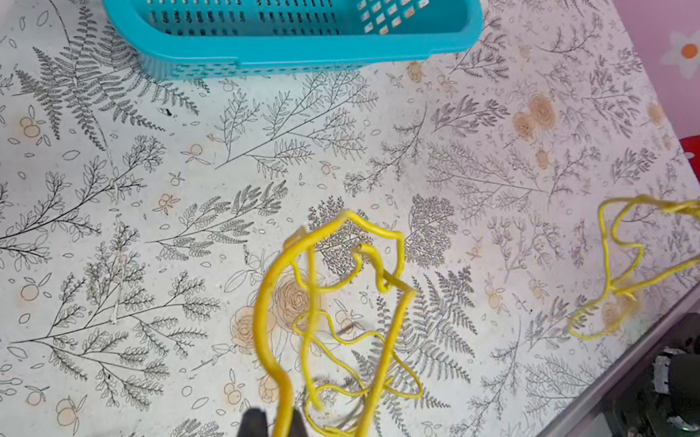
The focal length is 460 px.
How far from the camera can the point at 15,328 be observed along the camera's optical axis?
0.24m

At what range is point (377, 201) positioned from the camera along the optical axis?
1.297 ft

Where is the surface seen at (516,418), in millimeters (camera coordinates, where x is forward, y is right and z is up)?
(434, 134, -155)

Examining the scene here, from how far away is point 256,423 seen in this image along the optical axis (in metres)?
0.09

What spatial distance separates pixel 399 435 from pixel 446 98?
0.931 ft

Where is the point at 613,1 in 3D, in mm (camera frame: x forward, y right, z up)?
(735, 386, 309)

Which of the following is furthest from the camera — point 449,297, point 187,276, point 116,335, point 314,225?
point 449,297

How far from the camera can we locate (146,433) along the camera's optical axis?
0.27m

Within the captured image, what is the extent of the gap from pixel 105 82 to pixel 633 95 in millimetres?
641

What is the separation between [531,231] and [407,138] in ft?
0.53

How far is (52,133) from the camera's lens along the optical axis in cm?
26.3

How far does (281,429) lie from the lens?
84 mm

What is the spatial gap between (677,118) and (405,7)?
21.82 inches

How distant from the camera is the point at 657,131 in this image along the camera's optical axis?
0.66 meters

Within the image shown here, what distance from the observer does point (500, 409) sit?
427mm

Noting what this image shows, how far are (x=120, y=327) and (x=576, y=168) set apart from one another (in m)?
0.49

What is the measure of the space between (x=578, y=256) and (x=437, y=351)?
0.21 meters

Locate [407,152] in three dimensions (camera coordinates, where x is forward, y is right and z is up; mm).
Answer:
(423, 47, 57)

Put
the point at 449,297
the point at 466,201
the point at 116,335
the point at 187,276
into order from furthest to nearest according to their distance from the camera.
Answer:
the point at 466,201 > the point at 449,297 > the point at 187,276 > the point at 116,335

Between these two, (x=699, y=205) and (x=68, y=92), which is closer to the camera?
(x=68, y=92)

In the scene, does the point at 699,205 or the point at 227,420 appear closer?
the point at 227,420

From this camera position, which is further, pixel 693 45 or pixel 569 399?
pixel 693 45

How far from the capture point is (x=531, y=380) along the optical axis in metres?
0.45
